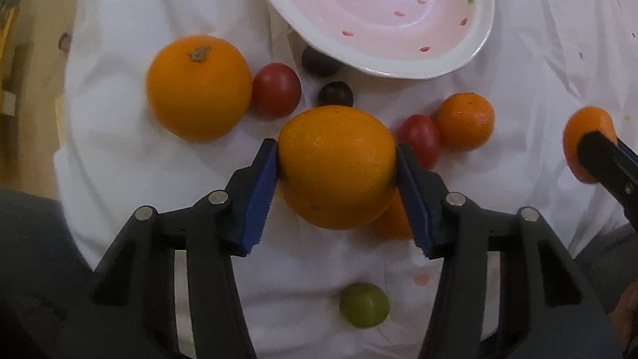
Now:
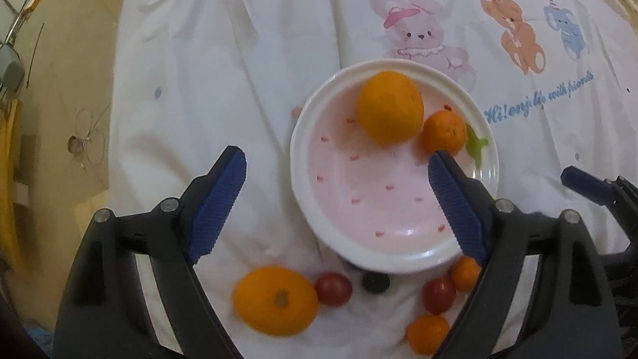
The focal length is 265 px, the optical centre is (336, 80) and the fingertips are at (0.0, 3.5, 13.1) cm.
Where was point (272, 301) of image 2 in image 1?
[188, 55]
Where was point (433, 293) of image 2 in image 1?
[412, 135]
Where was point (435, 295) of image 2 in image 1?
[415, 141]
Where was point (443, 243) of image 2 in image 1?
[427, 59]
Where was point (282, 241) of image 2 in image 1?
[230, 17]
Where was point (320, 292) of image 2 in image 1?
[258, 84]
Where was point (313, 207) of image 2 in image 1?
out of view
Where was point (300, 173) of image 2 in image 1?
out of view
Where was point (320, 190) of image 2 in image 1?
out of view
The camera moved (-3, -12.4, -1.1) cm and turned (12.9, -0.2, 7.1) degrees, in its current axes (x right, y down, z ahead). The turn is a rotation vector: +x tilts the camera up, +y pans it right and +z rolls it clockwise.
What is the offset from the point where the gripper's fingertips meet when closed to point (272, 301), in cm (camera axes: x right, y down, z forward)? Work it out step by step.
Same point in image 1: (188, 55)
Lens distortion: too large to triangulate
Depth by eye ≈ 12.6 cm
Right of the camera ≈ -4.2 cm
Down from the camera ≈ 14.6 cm
From the fingertips = (right, down, depth) − fingertips = (-4.2, 14.6, 12.6) − (0.0, 3.5, 13.1) = (-4.2, 11.1, -0.5) cm
Would closing now pinch that exact spot? no
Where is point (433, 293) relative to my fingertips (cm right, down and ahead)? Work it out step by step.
Same point in image 1: (412, 135)
Lens distortion: too large to triangulate
Depth by eye ≈ 16.3 cm
Right of the camera ≈ 8.4 cm
Down from the camera ≈ 18.4 cm
From the fingertips = (right, down, depth) − fingertips = (8.4, 18.4, 16.3) − (0.0, 3.5, 13.1) = (8.4, 14.9, 3.2) cm
Would closing now pinch that exact spot? no
